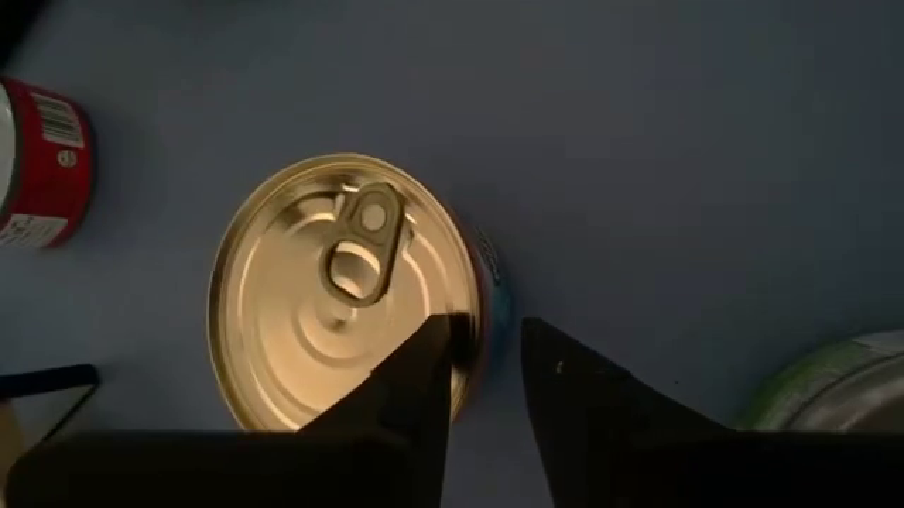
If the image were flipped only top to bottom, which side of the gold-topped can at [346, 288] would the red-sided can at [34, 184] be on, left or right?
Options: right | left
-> left
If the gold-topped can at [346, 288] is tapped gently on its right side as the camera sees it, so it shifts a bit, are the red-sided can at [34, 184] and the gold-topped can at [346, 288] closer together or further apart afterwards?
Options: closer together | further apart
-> closer together
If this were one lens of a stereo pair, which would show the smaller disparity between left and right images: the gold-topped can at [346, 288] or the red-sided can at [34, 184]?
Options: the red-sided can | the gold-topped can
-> the red-sided can
